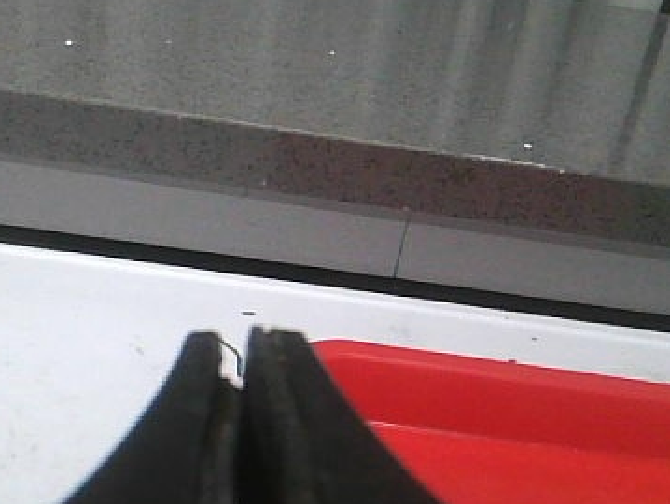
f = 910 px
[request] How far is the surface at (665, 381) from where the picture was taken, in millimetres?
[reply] 543
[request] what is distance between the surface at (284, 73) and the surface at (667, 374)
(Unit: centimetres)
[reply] 30.2
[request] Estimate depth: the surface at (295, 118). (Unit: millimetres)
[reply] 534
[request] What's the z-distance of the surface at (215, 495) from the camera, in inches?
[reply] 3.3
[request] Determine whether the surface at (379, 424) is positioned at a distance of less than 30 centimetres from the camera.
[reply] Nope
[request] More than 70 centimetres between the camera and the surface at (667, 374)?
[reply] Nope
